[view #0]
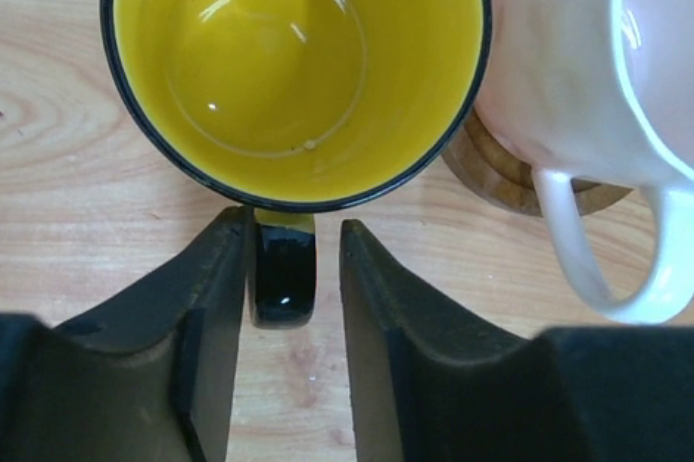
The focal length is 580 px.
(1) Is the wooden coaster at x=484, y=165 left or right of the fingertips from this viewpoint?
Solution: right
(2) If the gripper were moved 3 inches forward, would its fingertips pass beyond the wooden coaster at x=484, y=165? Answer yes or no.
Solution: yes
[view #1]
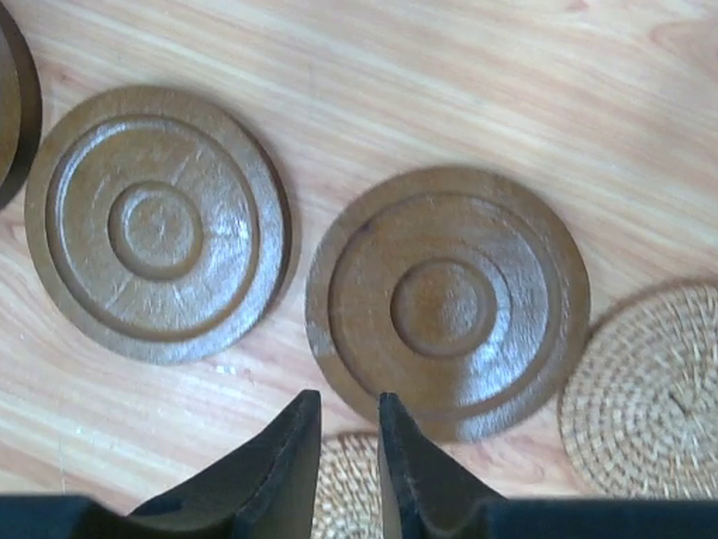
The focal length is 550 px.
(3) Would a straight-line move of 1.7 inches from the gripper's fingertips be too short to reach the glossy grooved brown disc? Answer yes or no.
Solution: yes
